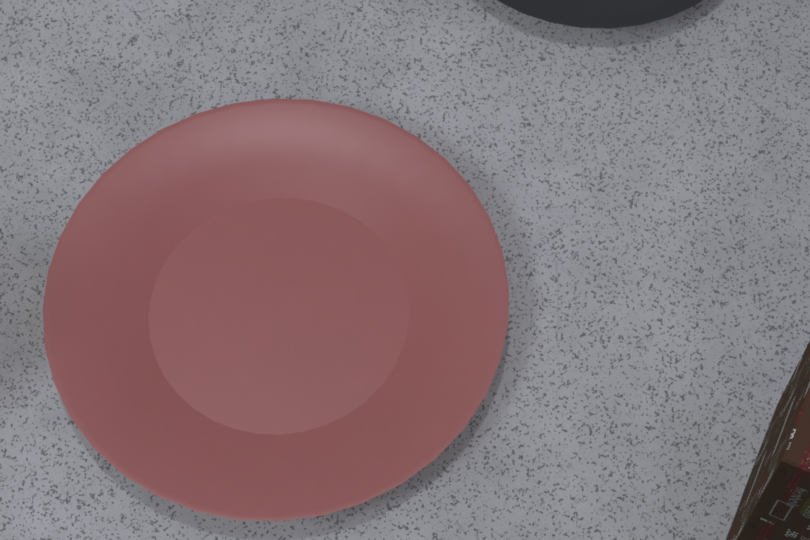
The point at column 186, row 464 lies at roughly 68.6 cm from the camera.
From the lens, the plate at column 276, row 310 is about 72.7 cm away.
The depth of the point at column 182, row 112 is 77.5 cm.
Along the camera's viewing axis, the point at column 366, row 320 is 72.4 cm out.
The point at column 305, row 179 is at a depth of 75.1 cm.
